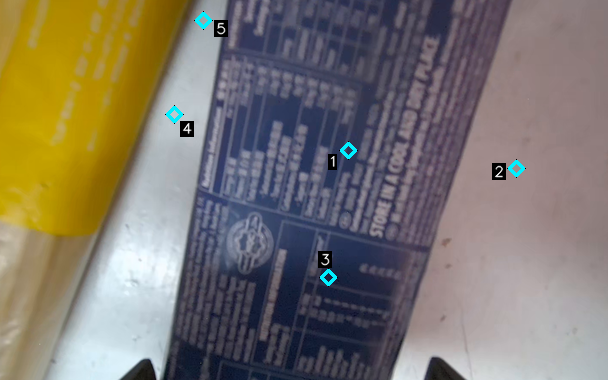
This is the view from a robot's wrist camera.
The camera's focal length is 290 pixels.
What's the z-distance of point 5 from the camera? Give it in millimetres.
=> 96 mm.
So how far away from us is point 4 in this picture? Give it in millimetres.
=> 98 mm.
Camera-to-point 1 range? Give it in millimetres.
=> 68 mm.
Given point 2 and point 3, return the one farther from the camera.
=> Point 2.
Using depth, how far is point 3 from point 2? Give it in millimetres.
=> 90 mm.
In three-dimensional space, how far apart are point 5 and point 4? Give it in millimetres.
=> 30 mm.
